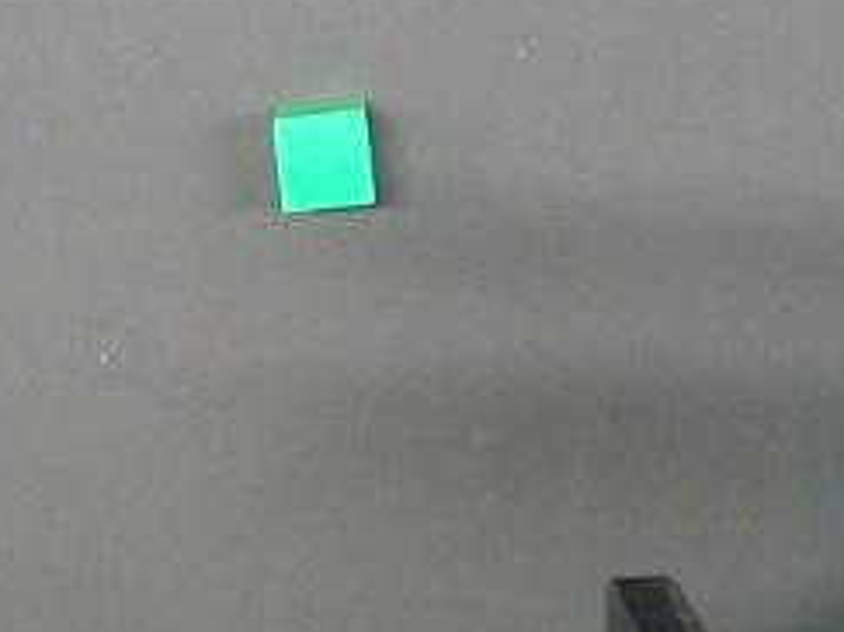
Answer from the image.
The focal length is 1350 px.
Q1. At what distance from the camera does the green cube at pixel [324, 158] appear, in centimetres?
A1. 51.0 cm.

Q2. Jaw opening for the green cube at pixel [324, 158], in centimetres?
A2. Somewhere near 3.4 cm.

